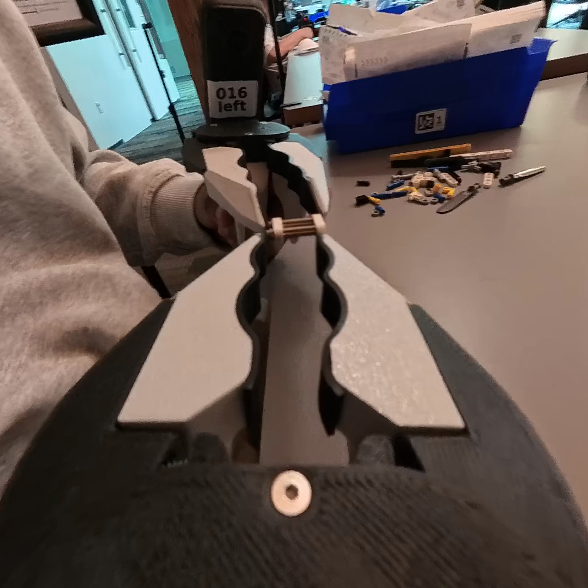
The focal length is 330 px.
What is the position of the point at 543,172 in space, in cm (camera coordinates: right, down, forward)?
(27.6, -13.5, 35.4)

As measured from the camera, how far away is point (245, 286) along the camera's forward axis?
0.100m

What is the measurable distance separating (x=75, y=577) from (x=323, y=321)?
0.214 meters

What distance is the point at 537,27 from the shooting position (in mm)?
365

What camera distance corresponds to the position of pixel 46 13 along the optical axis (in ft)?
1.472

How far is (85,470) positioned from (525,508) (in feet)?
0.235

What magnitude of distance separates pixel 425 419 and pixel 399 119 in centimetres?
49.2

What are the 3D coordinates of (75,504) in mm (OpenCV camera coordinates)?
(-34, 33, 55)

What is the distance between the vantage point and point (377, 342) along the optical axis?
0.083 m

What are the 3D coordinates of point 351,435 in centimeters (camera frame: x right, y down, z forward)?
(1.3, 3.2, 7.8)

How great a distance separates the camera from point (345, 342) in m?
0.082

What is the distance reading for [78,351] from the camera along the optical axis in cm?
18.5

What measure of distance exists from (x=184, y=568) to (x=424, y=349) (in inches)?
2.40

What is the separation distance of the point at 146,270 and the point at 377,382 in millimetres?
687

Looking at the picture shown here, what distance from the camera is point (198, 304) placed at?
93mm

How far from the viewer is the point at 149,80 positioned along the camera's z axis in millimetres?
4687

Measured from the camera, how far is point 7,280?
172 millimetres

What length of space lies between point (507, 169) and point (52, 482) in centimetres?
46.4
